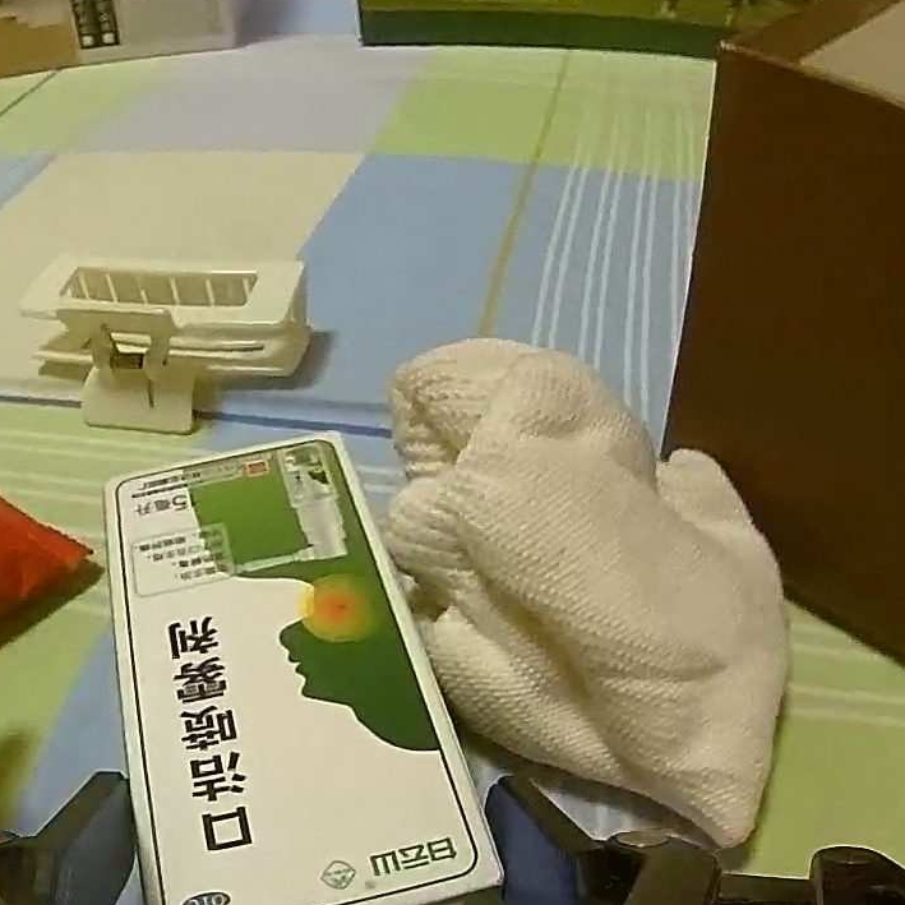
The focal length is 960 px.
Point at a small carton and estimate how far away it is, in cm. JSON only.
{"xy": [310, 822], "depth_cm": 13.1}
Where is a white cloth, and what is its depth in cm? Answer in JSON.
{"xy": [594, 591], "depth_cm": 15.2}
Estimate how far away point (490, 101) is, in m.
0.40
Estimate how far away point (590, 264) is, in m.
0.30
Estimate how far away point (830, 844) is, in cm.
16.2
